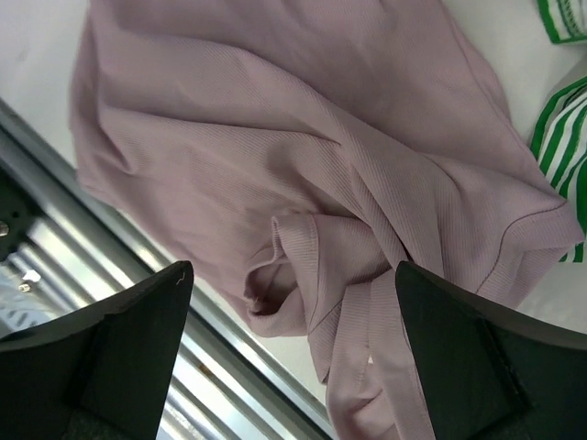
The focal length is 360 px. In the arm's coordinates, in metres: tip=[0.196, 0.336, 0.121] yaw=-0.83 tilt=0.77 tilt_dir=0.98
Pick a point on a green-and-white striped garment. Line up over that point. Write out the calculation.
Green-and-white striped garment: pixel (559, 139)
Where the gripper would land: (322, 239)
Error right in the picture: about 0.133 m
Error up in the picture: about 0.058 m
Picture right, in the arm's axes = (cos(yaw), sin(yaw)) = (cos(-0.83), sin(-0.83)) = (0.675, -0.738)
Picture up, in the arm's axes = (-sin(yaw), cos(yaw)) = (0.738, 0.675)
Move = error right * picture right + error up * picture up = 0.133 * (0.675, -0.738) + 0.058 * (0.738, 0.675) = (0.133, -0.059) m
Goal = tip + move = (0.196, 0.336) + (0.133, -0.059) = (0.329, 0.277) m
Length of the move = sqrt(0.133^2 + (-0.059)^2) = 0.145 m
Lined up before moving (within 0.02 m)? 0.145 >= 0.02, so no
